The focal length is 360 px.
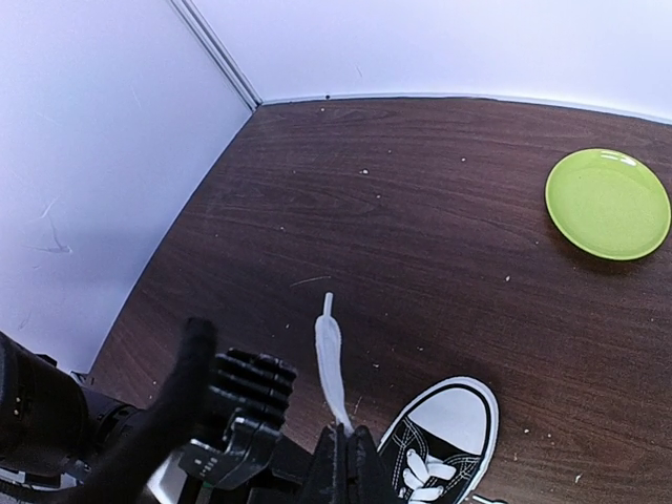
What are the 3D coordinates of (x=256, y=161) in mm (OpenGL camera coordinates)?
(-154, 161, -623)

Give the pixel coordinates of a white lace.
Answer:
(328, 351)

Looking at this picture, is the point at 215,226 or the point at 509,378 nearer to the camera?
the point at 509,378

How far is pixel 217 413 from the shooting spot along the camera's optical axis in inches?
3.09

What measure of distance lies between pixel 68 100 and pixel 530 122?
0.742 meters

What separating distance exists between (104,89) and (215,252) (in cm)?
38.1

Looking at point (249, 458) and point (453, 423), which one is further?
point (453, 423)

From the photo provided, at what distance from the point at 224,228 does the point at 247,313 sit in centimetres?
17.7

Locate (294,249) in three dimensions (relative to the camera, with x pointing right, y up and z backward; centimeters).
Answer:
(-6.2, 0.1, -47.0)

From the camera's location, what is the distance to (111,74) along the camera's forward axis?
1.667ft

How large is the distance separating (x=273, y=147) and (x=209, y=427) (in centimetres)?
60.6

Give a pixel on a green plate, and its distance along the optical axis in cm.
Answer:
(606,203), 31.6 cm

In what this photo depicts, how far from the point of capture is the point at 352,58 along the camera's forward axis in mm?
564

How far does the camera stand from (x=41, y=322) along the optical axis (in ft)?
1.579

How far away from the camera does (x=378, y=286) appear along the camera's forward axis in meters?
0.390

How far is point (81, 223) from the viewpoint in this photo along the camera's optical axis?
0.528 m

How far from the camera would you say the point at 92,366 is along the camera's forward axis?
0.525 metres

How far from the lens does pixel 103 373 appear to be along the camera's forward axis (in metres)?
0.503

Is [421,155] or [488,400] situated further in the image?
[421,155]
